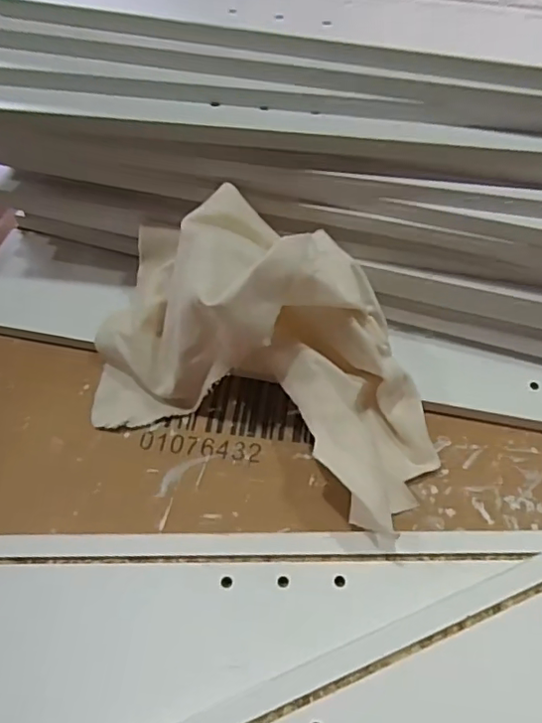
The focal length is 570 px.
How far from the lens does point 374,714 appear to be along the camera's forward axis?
0.277 meters

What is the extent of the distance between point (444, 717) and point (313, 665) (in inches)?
2.61

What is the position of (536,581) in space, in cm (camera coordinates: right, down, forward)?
(14.5, 12.0, 31.3)

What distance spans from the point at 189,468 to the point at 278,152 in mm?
213

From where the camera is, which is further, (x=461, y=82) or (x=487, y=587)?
(x=461, y=82)

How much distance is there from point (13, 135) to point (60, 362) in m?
0.163

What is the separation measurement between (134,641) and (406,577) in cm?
15.4

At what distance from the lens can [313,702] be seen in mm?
282

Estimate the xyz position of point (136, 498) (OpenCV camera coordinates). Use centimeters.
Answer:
(-8.7, 8.8, 36.9)

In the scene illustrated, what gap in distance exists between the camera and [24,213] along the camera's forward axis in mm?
498

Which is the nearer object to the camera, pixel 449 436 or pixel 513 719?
pixel 513 719

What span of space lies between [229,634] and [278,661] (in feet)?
0.099

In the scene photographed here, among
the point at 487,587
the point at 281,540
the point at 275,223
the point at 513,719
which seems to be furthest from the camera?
the point at 275,223

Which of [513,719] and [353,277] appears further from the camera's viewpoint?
[353,277]

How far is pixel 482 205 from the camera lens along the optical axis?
1.208 ft

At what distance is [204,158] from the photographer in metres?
0.371

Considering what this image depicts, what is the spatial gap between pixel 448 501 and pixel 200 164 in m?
0.269

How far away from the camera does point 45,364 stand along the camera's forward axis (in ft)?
1.421

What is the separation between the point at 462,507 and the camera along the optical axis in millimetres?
361

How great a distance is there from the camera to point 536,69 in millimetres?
334

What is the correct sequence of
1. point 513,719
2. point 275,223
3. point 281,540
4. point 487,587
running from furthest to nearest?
1. point 275,223
2. point 281,540
3. point 487,587
4. point 513,719

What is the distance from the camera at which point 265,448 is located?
38.9cm

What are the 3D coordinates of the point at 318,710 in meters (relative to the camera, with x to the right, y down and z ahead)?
(0.023, 0.170, 0.279)
